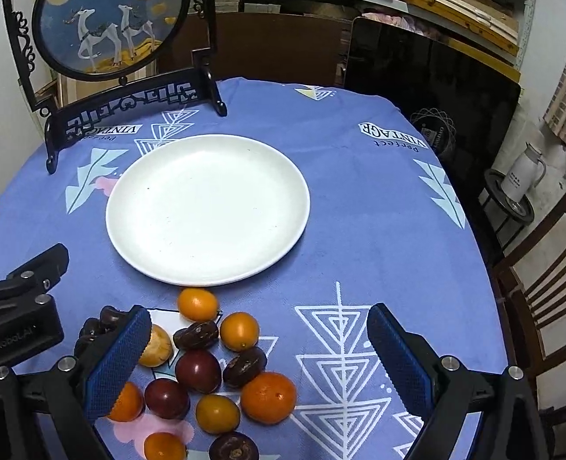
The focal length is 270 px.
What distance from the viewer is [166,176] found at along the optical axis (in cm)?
35.6

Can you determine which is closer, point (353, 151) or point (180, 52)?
point (353, 151)

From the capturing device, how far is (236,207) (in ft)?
1.111

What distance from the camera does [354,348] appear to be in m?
0.248

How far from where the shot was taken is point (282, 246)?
0.282 meters

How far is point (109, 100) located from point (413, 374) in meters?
0.599

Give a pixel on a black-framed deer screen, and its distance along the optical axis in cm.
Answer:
(113, 20), 30.1 cm

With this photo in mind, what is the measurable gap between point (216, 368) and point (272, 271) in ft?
0.414

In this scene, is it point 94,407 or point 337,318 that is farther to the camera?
point 337,318

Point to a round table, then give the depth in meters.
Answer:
(368, 213), 0.363 meters

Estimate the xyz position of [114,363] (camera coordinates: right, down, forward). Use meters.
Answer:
(-0.055, 0.045, 0.069)

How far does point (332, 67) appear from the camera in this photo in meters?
1.039

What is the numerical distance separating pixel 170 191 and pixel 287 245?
185mm

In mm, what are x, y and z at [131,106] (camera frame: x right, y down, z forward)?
(-307, -258, 451)

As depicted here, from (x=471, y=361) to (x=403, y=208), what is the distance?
0.775 feet

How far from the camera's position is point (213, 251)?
0.972 feet

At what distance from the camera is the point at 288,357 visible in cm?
23.8

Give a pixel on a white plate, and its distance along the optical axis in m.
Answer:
[208,208], 0.335 m

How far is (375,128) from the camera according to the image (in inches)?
19.64

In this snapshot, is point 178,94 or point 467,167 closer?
point 178,94
